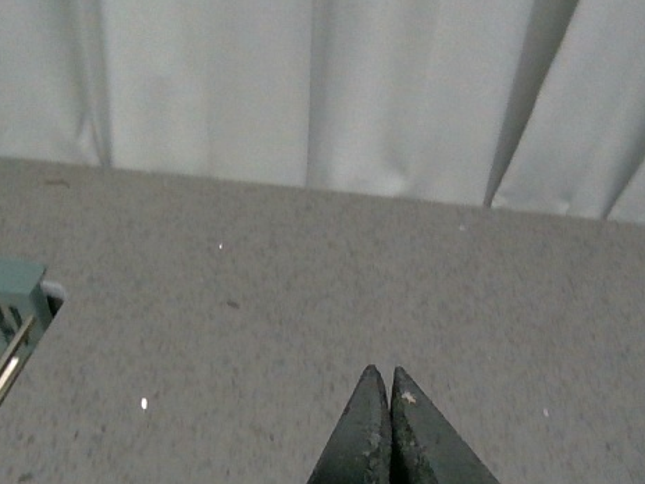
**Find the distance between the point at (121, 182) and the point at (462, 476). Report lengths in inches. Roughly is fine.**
Around 22 in.

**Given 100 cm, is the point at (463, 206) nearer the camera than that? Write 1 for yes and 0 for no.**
1

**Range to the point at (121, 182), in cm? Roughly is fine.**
Around 57 cm.

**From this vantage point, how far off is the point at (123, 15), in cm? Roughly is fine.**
Around 50 cm.

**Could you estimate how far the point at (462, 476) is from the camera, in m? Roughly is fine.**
Around 0.07 m.

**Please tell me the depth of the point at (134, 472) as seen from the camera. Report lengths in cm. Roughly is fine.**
Around 32 cm.

